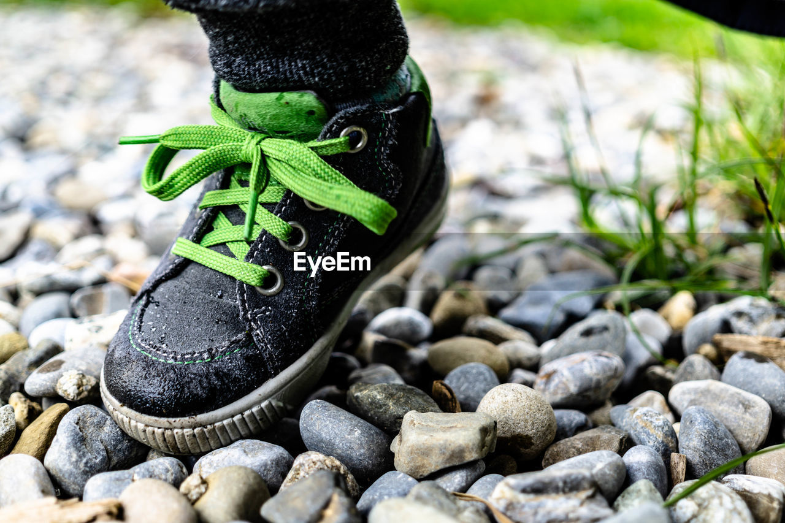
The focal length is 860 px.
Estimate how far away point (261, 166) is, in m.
0.29
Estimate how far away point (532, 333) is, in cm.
36.9
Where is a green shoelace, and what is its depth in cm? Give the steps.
Position in the image: (263, 185)
Edges: (119, 140), (395, 211)
Apparent size = sqrt((395 - 119)^2 + (211 - 140)^2) = 285 px
Real size ≈ 9.7 cm
Distance from the camera = focal length * real size / apparent size = 860 * 9.7 / 285 = 29.3 cm
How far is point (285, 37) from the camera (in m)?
0.28
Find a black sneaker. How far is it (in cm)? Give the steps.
Position in the image: (258, 263)
Edges: (139, 439), (409, 59)
Apparent size = sqrt((409 - 139)^2 + (439 - 59)^2) = 466 px
Real size ≈ 15.9 cm
Distance from the camera = focal length * real size / apparent size = 860 * 15.9 / 466 = 29.3 cm
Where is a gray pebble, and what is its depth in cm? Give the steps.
Position in the image: (88, 448)
Edges: (46, 467), (124, 433)
Apparent size = sqrt((124 - 46)^2 + (467 - 433)^2) = 85 px
Real size ≈ 2.7 cm
Distance from the camera = focal length * real size / apparent size = 860 * 2.7 / 85 = 27.3 cm
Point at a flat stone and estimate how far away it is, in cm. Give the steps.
Position in the image: (727, 409)
Edges: (676, 384), (768, 428)
Apparent size = sqrt((768 - 676)^2 + (428 - 384)^2) = 102 px
Real size ≈ 3.4 cm
Distance from the camera = focal length * real size / apparent size = 860 * 3.4 / 102 = 28.7 cm
